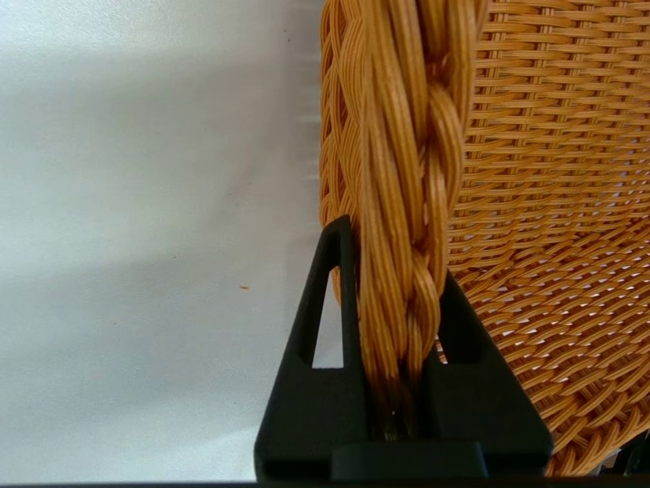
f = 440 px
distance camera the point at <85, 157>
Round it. 13 centimeters
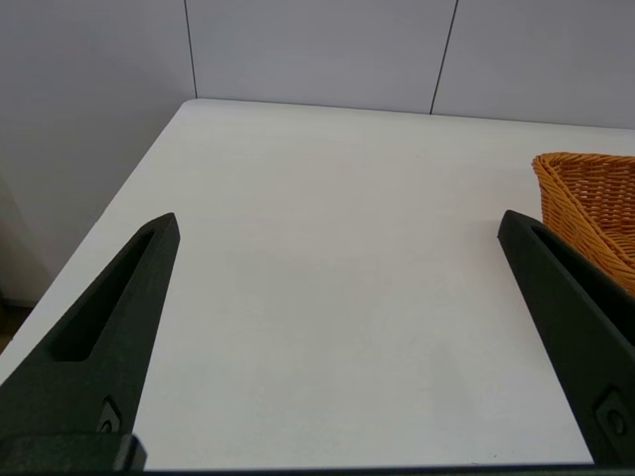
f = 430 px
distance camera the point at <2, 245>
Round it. 81 centimeters
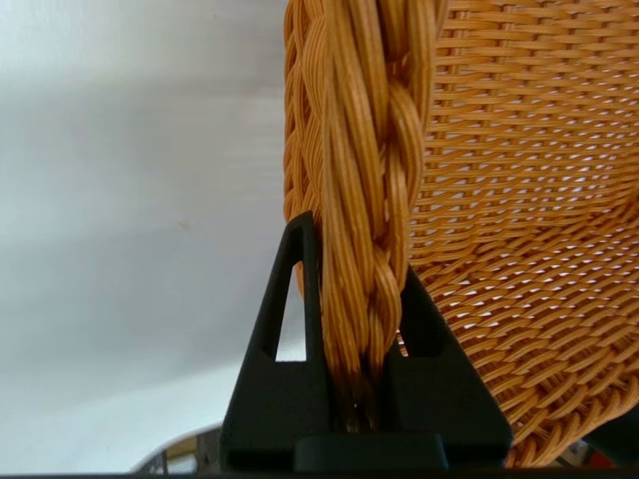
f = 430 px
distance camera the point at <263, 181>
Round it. 22 centimeters
